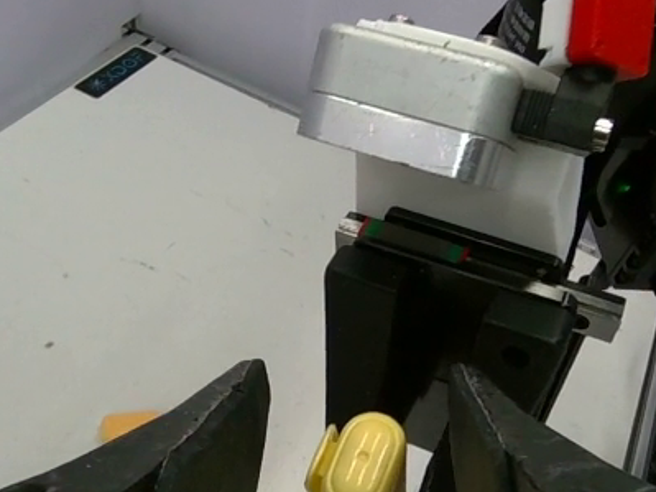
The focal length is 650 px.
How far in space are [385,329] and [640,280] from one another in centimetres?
12.6

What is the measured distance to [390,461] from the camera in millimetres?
127

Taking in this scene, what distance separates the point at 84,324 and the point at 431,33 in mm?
503

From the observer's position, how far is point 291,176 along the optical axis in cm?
72.2

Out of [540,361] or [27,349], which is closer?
[540,361]

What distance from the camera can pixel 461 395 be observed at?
125 millimetres

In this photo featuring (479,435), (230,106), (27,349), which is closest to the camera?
(479,435)

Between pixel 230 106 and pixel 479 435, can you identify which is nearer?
pixel 479 435

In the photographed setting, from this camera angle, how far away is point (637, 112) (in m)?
0.21

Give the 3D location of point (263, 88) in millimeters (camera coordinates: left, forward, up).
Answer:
(81, 860, 201)

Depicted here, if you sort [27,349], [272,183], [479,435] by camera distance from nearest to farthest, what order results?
[479,435], [27,349], [272,183]

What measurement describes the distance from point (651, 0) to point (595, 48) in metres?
0.02

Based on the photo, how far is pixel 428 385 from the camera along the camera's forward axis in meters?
0.20

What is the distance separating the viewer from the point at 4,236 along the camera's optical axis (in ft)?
2.03

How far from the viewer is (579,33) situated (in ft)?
0.41

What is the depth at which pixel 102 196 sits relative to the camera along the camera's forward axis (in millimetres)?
666

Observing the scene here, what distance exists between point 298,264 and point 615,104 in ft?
1.53

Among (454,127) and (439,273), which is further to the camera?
(439,273)

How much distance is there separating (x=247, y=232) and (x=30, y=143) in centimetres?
24.8

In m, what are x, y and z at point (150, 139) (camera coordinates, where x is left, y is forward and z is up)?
(0.192, 0.731, 0.115)

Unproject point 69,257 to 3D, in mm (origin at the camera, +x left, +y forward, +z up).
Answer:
(235, 611, -12)

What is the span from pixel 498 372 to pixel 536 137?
6.2 centimetres

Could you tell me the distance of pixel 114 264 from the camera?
2.010ft
